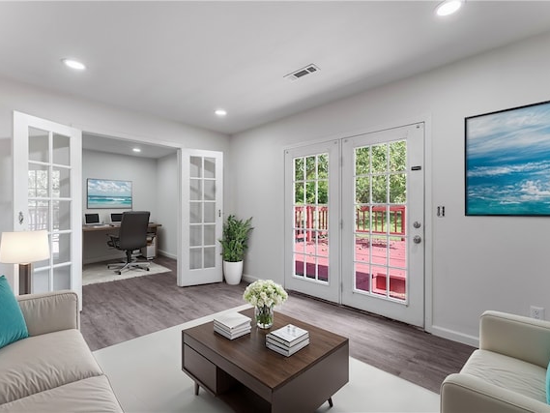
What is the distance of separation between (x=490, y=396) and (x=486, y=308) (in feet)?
5.59

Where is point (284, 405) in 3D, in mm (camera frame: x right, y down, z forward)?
(46, 958, 1350)

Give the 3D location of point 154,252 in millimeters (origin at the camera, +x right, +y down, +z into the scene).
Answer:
(-2763, 1062, 6426)

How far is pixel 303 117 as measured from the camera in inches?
150

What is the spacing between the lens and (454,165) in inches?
99.5

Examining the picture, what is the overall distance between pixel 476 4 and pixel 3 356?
3.41 m

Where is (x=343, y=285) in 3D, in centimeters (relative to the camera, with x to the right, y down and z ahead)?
(83, 96, 339)

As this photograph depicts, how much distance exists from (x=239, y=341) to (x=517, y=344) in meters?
1.54

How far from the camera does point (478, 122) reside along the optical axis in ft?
7.84

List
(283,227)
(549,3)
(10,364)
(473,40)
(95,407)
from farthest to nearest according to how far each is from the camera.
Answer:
(283,227) > (473,40) > (549,3) > (10,364) > (95,407)

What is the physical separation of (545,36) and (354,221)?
7.10 ft

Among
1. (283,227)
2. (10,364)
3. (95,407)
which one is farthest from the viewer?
(283,227)

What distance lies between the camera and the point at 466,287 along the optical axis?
2478 mm

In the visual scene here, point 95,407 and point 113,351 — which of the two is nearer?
point 95,407

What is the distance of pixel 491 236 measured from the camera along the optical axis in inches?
92.5

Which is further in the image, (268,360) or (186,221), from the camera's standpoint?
(186,221)

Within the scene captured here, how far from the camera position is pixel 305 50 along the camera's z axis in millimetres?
2326

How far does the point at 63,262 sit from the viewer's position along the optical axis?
3109 millimetres

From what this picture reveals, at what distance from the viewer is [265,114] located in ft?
12.8

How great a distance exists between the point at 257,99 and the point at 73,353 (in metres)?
2.92

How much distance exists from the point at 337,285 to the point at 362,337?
2.81 feet

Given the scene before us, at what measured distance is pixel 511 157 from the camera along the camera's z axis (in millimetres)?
2228

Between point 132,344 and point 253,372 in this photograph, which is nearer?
point 253,372
